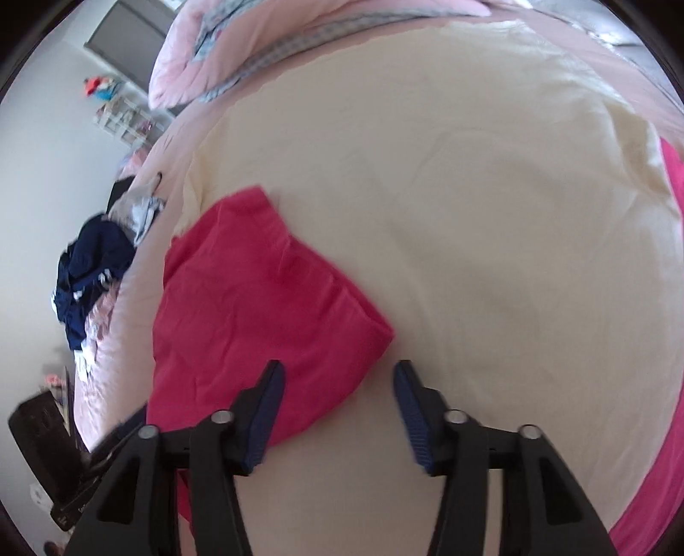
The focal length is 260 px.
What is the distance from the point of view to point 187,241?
19.3 cm

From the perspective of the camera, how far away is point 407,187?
5.94 inches

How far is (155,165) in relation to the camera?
61.4cm

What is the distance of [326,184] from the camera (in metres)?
0.183

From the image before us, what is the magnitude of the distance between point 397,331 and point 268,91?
463 mm

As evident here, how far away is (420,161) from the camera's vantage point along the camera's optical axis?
0.504ft

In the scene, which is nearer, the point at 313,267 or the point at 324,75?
the point at 313,267

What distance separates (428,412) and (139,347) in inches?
12.97

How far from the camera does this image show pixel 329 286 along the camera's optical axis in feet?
0.468

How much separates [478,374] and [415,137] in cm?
16.3

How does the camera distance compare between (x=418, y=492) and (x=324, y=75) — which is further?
(x=324, y=75)

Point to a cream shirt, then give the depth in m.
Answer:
(470, 214), 0.126 m

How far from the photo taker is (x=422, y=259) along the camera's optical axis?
0.131 meters

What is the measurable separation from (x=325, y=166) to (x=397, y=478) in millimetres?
212

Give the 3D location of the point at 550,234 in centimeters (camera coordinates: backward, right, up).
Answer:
(-10.1, 10.8, 3.1)

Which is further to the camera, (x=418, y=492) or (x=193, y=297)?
(x=193, y=297)

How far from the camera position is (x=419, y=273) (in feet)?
0.425

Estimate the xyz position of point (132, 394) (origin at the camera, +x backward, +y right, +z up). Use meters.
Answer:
(-0.231, -0.255, -0.124)
